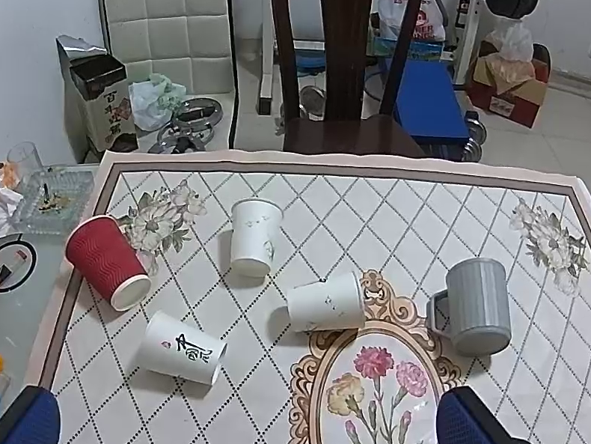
For a person standing opposite the camera and facing it, which side of the grey mug is the red ribbed paper cup at (98, 251) on from their point of view, right or left?
right
From this camera angle, which side of the grey mug should you search to find the red ribbed paper cup at (98, 251): left or right?
left
With pixel columns counted from the left edge, is the plain white paper cup at (176, 350)'s column minus the centre column negative or positive?
negative
In photo terms, if a rope tied to the plain white paper cup at (176, 350) is pulled leftwards, does the plain white paper cup at (176, 350) move away from the centre or toward the centre?
away from the centre
